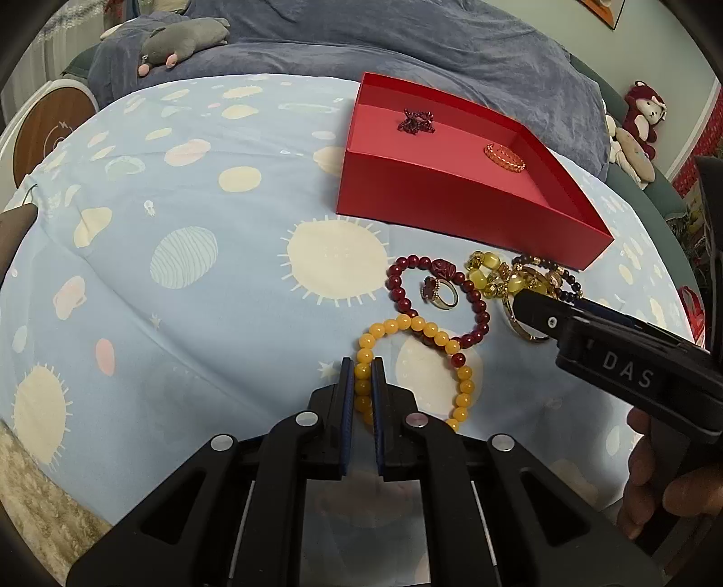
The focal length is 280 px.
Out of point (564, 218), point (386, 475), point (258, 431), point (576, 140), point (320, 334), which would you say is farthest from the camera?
point (576, 140)

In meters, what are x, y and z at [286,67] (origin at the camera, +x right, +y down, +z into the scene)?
(-0.233, -0.695, 0.625)

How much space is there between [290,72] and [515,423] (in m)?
0.95

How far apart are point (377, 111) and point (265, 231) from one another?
0.812 ft

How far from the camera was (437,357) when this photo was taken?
138 mm

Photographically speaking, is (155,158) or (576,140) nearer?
(155,158)

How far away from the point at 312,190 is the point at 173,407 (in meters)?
0.16

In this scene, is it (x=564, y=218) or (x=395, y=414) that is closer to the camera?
(x=395, y=414)

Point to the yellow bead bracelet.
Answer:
(461, 383)

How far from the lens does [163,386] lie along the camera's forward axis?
10.0 centimetres

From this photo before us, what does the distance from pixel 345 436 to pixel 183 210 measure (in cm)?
17.7

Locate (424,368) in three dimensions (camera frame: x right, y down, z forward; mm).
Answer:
(31, 38, 134)

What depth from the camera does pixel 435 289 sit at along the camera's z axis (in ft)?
0.51

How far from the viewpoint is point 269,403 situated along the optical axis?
11.0 centimetres

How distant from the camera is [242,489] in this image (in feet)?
0.19

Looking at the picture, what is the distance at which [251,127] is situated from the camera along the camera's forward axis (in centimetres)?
23.3

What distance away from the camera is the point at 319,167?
207 millimetres

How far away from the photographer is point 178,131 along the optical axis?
217 millimetres
